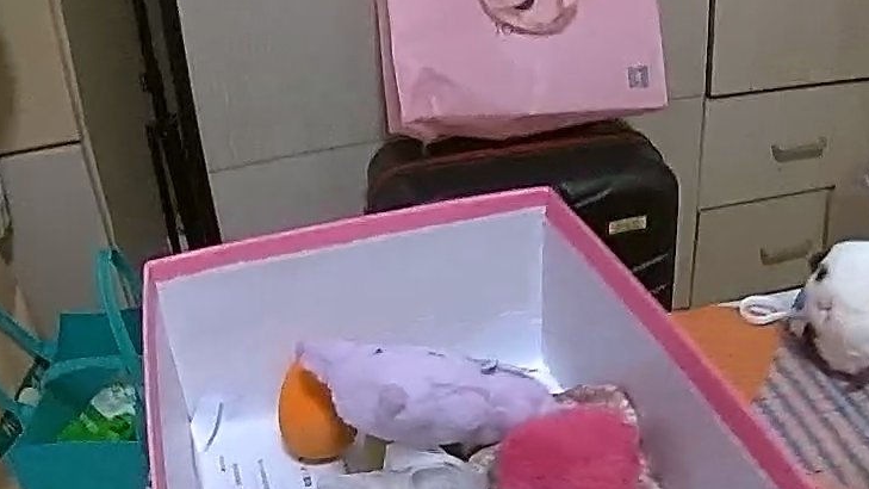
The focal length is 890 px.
width of the purple plush in scene ... 4.2 centimetres
the purple plush max extent ... 9.4 centimetres
the teal bag at (81,449) compared to the pink fluffy ball, nearer ... the pink fluffy ball
depth reading for the pink box ... 37.5 centimetres
estimated depth of the black suitcase ... 100.8 centimetres
less depth (the pink tote bag at (522,13) vs the purple plush) ... the purple plush
